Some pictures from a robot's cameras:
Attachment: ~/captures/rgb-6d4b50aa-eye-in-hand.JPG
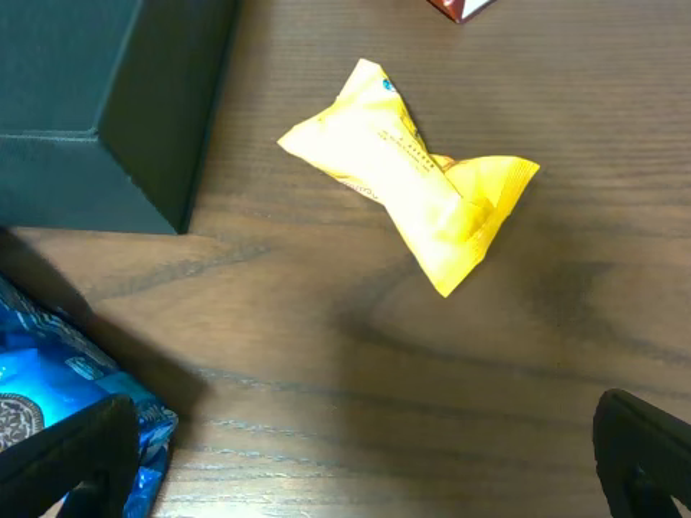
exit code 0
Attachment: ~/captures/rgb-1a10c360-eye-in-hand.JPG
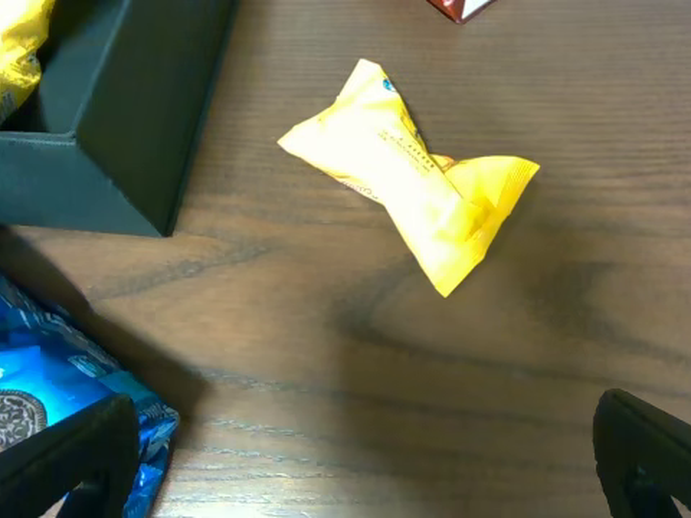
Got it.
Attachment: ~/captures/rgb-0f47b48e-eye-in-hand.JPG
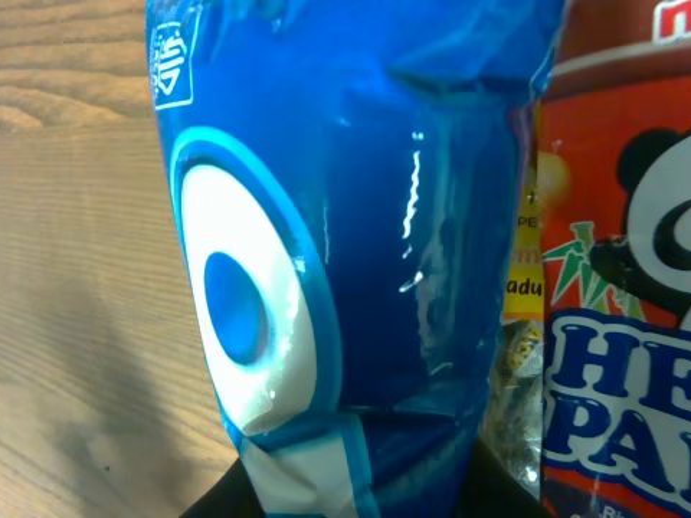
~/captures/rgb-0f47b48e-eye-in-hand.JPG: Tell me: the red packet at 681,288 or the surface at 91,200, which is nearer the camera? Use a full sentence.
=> Between the red packet at 681,288 and the surface at 91,200, the one that comes first in depth is the red packet at 681,288.
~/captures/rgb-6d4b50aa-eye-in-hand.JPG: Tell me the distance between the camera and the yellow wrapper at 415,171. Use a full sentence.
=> The depth at the yellow wrapper at 415,171 is 19.2cm.
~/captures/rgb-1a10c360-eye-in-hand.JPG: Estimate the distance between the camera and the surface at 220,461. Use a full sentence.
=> The distance between the lens and the surface at 220,461 is 18.9cm.
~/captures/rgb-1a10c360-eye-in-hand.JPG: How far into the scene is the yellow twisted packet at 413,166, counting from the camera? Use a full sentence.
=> Measured from the camera, the yellow twisted packet at 413,166 is 19.3cm away.
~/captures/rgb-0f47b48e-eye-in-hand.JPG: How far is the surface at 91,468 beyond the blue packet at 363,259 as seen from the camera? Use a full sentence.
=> The depth of the surface at 91,468 exceeds that of the blue packet at 363,259 by 26.6cm.
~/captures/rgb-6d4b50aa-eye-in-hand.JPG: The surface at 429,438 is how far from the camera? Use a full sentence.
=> The surface at 429,438 has a depth from the camera of 18.8cm.
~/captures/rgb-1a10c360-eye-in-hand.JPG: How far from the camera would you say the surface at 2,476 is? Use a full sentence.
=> The distance from the camera to the surface at 2,476 is 6.8cm.
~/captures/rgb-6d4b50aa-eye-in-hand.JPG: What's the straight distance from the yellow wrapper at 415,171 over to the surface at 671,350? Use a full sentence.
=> The actual distance between the yellow wrapper at 415,171 and the surface at 671,350 is close to 13.5cm.
